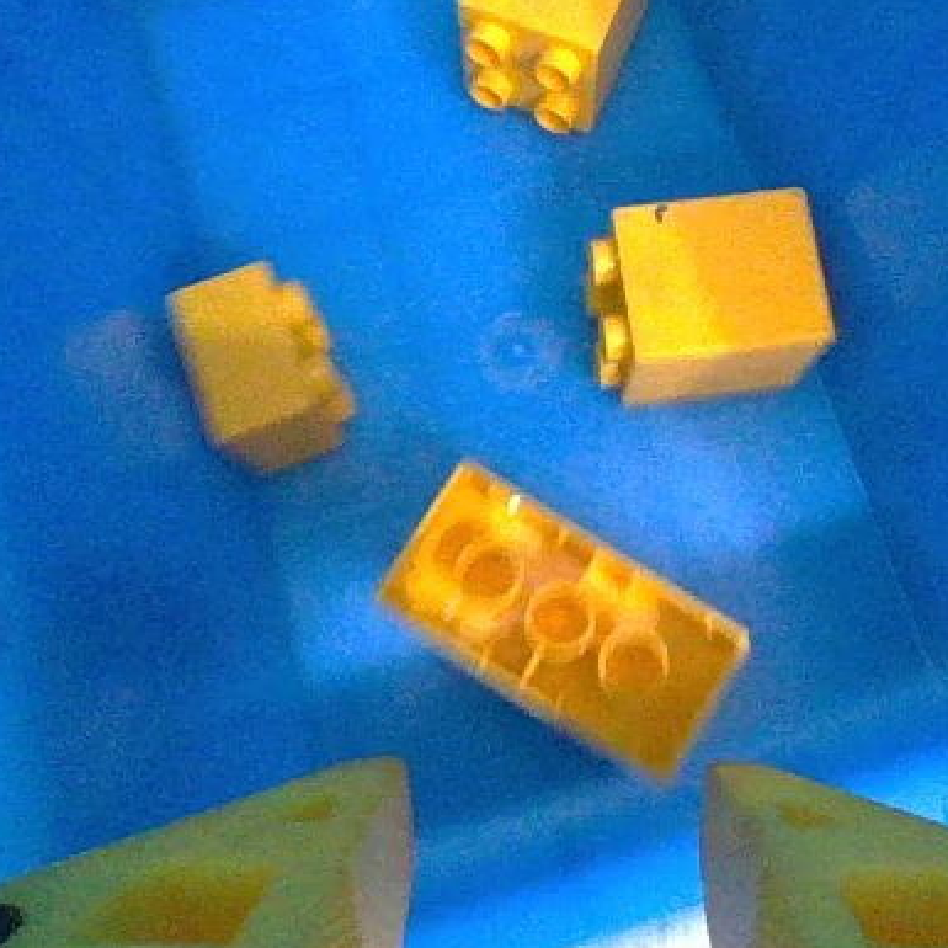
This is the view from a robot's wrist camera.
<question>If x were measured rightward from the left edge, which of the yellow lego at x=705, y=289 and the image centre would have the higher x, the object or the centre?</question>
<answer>the object</answer>
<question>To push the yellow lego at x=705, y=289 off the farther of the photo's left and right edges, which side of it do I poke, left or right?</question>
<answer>right</answer>
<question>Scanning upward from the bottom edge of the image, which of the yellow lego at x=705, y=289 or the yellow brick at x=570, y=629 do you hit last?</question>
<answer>the yellow lego</answer>
